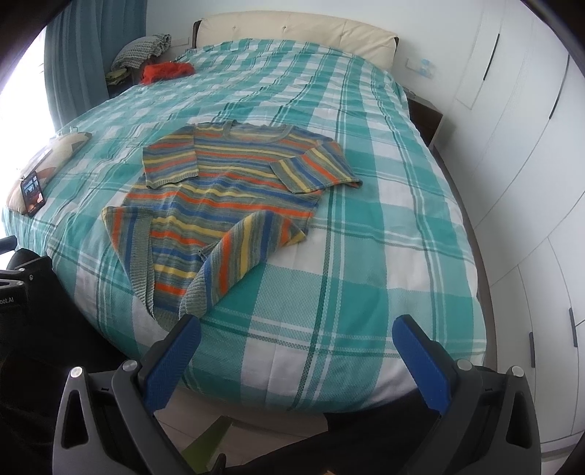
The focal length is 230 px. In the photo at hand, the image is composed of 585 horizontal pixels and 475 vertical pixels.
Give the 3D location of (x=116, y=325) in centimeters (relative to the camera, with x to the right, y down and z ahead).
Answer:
(-28.1, 11.7, 25.6)

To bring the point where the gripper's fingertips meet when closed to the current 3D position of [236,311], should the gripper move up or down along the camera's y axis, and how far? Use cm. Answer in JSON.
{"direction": "down", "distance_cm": 3.7}

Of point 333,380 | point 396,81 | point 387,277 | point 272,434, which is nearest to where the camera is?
point 333,380

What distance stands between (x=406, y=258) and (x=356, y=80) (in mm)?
1288

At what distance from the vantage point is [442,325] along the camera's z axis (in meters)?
0.272

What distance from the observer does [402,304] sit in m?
0.291

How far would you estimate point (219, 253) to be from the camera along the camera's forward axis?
25.6cm

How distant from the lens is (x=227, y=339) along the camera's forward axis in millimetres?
246

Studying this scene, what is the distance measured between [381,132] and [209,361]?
2.320 ft

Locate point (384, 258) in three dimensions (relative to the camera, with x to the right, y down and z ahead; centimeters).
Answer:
(14.1, 1.3, 33.5)

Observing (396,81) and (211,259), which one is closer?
(211,259)

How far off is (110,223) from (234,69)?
4.448 ft

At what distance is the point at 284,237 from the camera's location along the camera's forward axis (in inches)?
11.99

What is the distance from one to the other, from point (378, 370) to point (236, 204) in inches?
12.48

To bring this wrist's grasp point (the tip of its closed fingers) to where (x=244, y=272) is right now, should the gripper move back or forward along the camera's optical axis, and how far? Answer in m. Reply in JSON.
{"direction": "forward", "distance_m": 0.139}

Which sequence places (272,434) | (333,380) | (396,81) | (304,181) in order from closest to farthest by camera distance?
(333,380) < (304,181) < (272,434) < (396,81)

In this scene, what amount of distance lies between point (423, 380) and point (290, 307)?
20.8 cm

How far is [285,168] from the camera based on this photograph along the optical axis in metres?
0.419

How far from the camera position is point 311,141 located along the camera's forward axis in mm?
489

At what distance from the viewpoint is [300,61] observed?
1059 millimetres

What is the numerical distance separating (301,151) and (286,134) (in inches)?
3.11

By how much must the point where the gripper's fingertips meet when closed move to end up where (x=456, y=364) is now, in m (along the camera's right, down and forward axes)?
(0.061, 0.007, -0.068)

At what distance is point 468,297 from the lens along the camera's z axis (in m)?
0.300

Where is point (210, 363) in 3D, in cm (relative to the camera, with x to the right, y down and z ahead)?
(-10.6, 14.0, 24.1)

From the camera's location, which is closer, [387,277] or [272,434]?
[387,277]

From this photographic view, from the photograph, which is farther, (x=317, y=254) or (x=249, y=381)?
(x=317, y=254)

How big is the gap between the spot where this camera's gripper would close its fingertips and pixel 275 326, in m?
0.141
